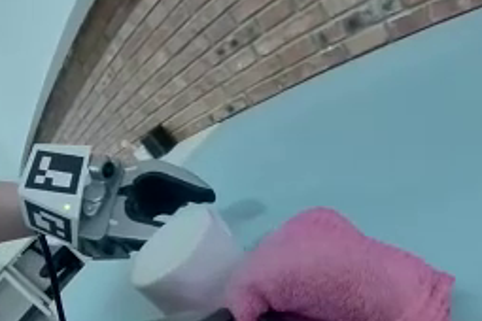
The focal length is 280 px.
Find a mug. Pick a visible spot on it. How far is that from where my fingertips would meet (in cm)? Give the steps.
Where the fingertips would meet: at (232, 308), depth ≈ 10.7 cm
Mug: at (189, 261), depth ≈ 19.3 cm
Ahead = object depth - fingertip depth = 19.3 - 10.7 = 8.6 cm
Right of the fingertips ≈ -3.6 cm
Down from the fingertips ≈ 0.9 cm
Distance = sqrt(ahead^2 + right^2 + down^2) = sqrt(8.6^2 + (-3.6)^2 + 0.9^2) = 9.4 cm
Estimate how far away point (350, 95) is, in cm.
49.1
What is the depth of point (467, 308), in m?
0.13
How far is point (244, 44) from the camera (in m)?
0.78
